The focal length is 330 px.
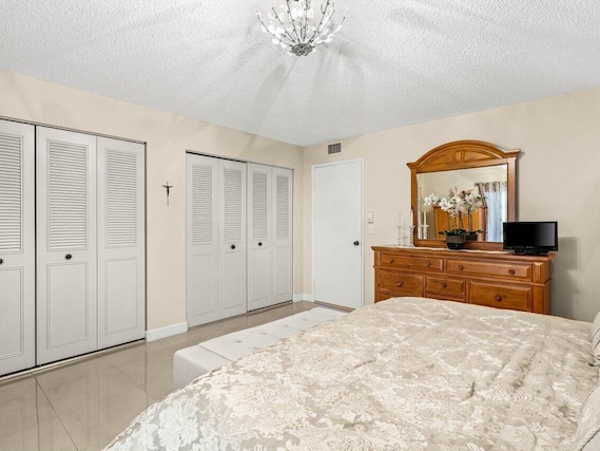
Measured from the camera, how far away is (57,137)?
292 centimetres

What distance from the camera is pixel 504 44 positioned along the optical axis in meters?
2.38

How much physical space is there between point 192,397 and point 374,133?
416cm

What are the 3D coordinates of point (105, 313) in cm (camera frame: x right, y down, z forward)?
(-195, 88, 325)

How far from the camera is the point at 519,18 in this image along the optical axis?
6.81 ft

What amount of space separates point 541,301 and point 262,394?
2937mm

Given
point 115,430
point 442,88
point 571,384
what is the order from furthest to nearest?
point 442,88 > point 115,430 > point 571,384

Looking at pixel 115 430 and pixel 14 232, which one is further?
pixel 14 232

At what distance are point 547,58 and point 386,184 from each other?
2.17 meters

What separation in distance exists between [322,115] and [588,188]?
2.69 meters

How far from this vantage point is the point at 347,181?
4889mm

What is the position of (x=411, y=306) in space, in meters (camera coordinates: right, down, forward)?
(0.75, 0.54, 2.25)

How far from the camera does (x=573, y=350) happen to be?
59.3 inches

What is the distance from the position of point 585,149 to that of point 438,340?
2834 millimetres

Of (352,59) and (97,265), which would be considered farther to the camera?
(97,265)

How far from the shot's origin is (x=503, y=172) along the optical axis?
11.8ft

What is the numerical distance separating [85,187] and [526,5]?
367cm

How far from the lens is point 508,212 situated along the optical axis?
11.6ft

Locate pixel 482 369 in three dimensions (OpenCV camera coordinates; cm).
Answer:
(70, 56, 131)

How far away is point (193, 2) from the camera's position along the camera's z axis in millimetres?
1886

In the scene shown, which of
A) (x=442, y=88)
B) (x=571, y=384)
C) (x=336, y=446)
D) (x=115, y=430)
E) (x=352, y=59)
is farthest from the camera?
(x=442, y=88)

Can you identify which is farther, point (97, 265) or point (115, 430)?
point (97, 265)

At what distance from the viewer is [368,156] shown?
4.65 metres
